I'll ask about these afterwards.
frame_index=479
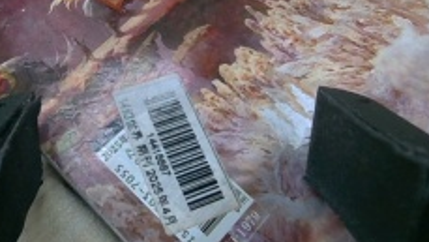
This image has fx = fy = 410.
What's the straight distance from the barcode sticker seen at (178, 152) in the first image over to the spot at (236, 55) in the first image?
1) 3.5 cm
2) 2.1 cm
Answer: 1) 3.5 cm
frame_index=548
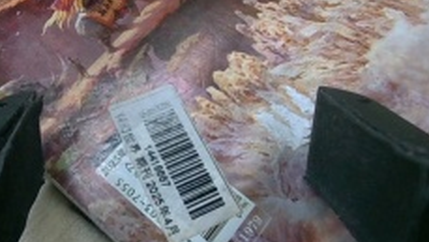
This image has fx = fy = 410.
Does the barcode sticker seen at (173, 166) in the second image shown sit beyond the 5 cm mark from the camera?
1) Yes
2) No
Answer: 1) Yes
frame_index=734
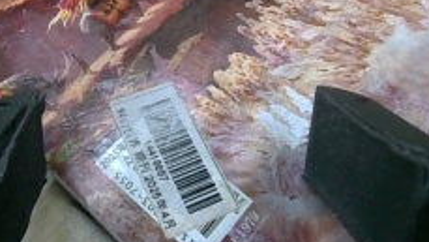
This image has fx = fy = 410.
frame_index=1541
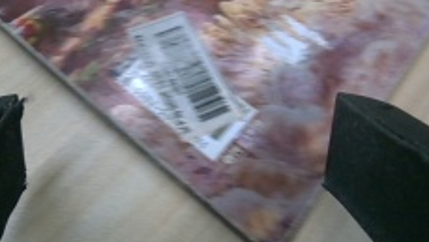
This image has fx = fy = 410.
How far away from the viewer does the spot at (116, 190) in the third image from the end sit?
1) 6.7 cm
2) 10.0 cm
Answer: 2) 10.0 cm
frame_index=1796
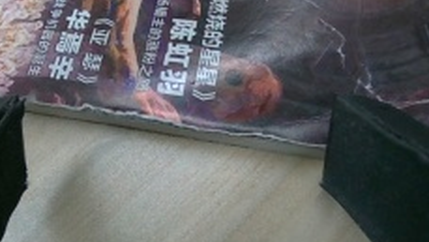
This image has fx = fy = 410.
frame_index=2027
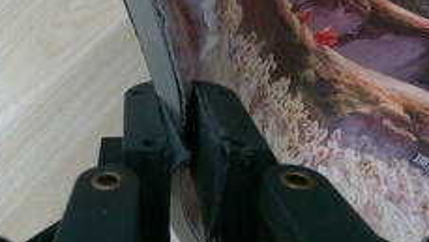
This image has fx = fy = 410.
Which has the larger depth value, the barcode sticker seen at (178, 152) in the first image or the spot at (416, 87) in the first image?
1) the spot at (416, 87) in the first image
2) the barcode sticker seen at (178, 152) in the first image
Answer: 1) the spot at (416, 87) in the first image
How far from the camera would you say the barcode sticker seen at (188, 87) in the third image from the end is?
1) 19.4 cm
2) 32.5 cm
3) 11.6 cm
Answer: 3) 11.6 cm
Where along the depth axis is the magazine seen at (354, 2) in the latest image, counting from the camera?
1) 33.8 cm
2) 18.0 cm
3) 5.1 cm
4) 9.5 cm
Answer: 2) 18.0 cm
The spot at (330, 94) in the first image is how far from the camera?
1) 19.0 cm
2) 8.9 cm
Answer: 2) 8.9 cm
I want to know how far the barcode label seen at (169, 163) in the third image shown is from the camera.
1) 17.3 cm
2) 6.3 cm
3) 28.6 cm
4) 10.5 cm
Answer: 4) 10.5 cm
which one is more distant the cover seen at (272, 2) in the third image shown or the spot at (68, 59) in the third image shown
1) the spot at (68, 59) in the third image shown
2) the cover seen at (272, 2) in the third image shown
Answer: 2) the cover seen at (272, 2) in the third image shown
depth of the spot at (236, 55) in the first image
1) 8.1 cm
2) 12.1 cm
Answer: 2) 12.1 cm
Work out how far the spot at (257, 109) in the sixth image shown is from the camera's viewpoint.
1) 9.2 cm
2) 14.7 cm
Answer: 2) 14.7 cm
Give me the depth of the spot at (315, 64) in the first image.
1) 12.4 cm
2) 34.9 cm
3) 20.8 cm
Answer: 1) 12.4 cm
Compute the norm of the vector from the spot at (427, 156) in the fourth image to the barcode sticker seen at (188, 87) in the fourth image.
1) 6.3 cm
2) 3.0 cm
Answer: 1) 6.3 cm
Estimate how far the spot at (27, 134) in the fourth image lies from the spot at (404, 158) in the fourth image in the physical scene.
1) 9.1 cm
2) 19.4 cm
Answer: 1) 9.1 cm
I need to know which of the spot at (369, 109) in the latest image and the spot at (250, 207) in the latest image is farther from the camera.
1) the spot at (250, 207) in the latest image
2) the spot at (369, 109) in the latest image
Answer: 2) the spot at (369, 109) in the latest image
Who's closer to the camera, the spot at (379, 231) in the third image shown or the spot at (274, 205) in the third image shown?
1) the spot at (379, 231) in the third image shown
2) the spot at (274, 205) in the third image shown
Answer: 1) the spot at (379, 231) in the third image shown
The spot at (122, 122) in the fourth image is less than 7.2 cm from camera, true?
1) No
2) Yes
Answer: 1) No
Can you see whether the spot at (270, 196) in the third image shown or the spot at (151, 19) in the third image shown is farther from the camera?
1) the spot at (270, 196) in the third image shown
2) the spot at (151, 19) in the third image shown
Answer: 2) the spot at (151, 19) in the third image shown
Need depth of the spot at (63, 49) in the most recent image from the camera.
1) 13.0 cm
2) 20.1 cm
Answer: 2) 20.1 cm
